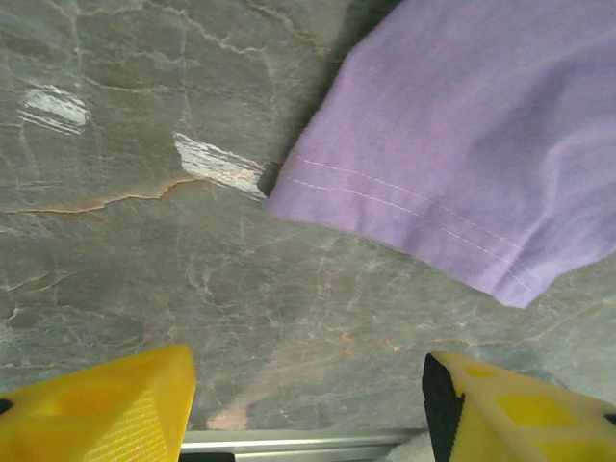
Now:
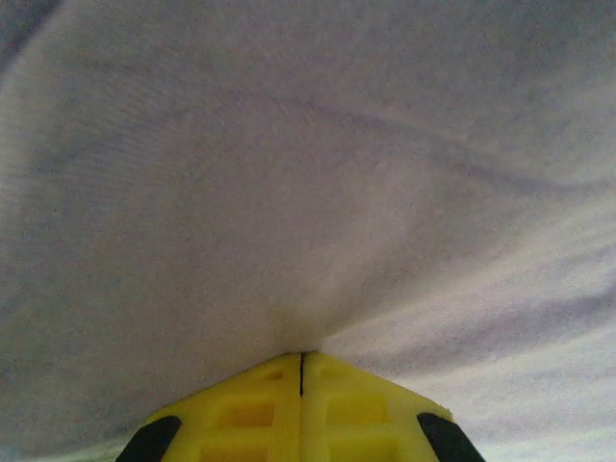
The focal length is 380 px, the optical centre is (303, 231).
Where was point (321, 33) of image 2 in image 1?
out of view
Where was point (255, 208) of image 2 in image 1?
out of view
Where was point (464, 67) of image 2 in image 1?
out of view
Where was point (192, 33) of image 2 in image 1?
out of view
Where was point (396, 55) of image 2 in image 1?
out of view
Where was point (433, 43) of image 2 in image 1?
out of view
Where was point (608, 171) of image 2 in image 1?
out of view
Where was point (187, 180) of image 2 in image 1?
out of view
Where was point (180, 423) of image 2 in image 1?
on the gripper
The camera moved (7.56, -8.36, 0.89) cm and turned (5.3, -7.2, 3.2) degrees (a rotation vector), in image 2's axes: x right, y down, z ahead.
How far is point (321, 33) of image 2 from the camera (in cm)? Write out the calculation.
In image 1: out of view, so can't triangulate
Depth ≈ 5.2 cm
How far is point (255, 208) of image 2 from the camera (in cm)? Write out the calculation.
In image 1: out of view, so can't triangulate
Depth ≈ 6.5 cm
